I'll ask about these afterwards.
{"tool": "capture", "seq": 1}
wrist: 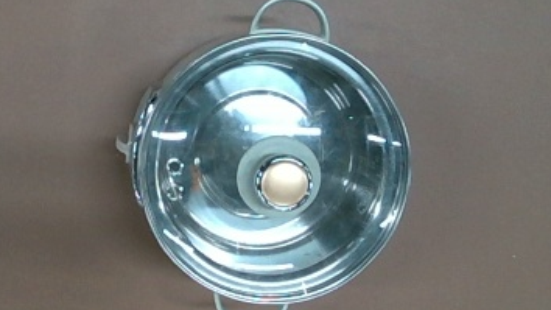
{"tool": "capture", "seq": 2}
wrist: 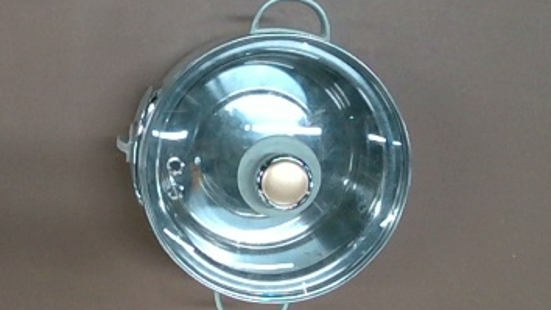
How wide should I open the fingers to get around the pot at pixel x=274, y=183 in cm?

24.4 cm

